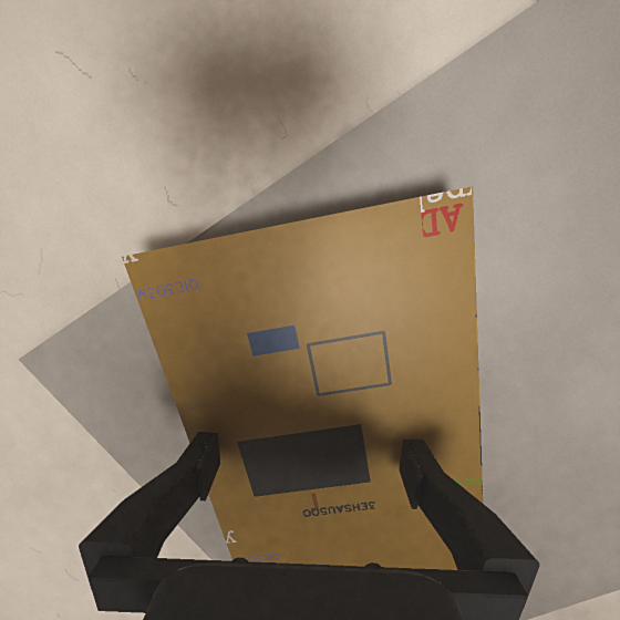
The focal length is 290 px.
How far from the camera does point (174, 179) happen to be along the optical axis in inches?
4.86

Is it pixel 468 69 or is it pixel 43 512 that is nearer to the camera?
pixel 468 69

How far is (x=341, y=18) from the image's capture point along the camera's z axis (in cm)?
10.6

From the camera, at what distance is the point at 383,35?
0.11 metres

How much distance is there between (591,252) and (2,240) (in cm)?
26.0

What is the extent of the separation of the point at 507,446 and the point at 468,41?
0.599 ft

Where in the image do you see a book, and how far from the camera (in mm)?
(326, 374), 121 mm

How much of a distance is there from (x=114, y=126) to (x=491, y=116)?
14.8 centimetres

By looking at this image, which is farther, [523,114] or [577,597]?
[577,597]

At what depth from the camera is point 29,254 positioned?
13.4 centimetres

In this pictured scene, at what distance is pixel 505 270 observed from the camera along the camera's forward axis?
12.8cm

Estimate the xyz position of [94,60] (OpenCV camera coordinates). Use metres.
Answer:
(-0.082, -0.096, 0.112)

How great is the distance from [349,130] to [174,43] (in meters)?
0.07

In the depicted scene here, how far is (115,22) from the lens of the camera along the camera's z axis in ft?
0.36

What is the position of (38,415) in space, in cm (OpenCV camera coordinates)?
(-14.8, 5.7, 15.9)

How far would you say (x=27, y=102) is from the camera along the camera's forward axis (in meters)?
0.12

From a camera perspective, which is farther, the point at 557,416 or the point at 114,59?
the point at 557,416

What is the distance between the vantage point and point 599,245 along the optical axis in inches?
4.89
